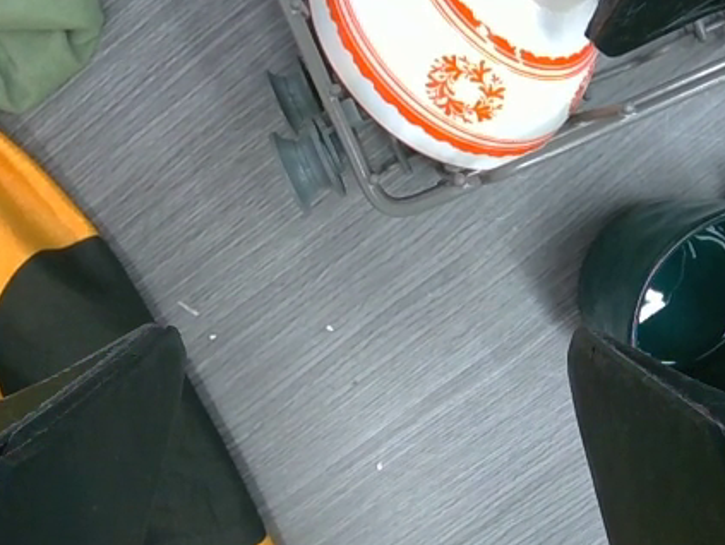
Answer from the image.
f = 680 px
<question>Of the point at (293, 221) and the point at (350, 151), which is a longer way from the camera?</question>
<answer>The more distant is the point at (293, 221).</answer>
<question>distance from camera to the point at (419, 504)?</question>
<answer>The camera is 33.2 cm from the point at (419, 504).</answer>
<question>Please report the distance between the lens and the point at (599, 204).</question>
<answer>Close to 30.3 cm.</answer>
